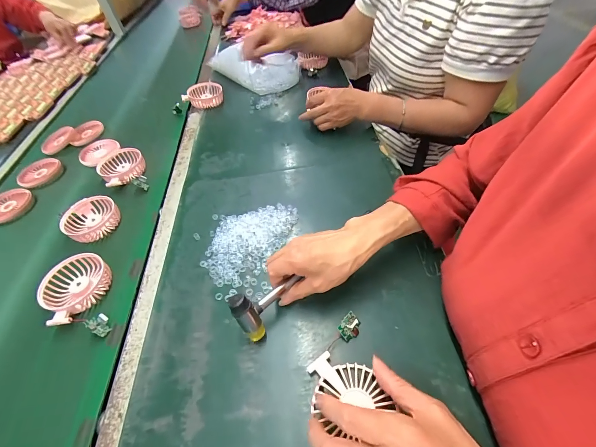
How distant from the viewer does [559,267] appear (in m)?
0.20

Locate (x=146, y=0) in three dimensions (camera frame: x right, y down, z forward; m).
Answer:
(-0.788, -1.158, 1.466)

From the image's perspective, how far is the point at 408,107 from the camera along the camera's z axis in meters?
0.56

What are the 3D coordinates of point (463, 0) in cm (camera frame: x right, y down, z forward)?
(27.1, -36.3, 46.0)

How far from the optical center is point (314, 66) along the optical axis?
33.10 inches

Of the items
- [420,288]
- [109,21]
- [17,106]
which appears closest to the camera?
[420,288]

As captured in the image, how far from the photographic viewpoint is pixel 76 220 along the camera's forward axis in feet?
1.67

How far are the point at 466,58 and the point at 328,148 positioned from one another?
0.28 meters

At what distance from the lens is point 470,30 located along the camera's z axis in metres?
0.46

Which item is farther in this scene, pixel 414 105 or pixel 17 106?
pixel 17 106

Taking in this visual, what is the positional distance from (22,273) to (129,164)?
0.27 m

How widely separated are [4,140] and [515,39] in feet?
3.66

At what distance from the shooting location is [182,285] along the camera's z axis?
40.5 cm

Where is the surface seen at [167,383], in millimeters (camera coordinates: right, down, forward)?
(-151, 185, 326)

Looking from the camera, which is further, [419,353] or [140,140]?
[140,140]

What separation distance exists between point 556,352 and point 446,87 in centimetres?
52.0

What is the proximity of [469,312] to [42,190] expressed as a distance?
30.87 inches

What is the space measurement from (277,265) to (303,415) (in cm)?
15.9

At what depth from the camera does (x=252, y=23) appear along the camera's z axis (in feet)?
3.39

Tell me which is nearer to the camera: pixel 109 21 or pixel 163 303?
pixel 163 303

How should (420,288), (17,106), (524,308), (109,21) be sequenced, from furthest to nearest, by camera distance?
(109,21) → (17,106) → (420,288) → (524,308)

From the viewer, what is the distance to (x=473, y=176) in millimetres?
325

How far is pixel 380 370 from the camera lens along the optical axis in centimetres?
27.0
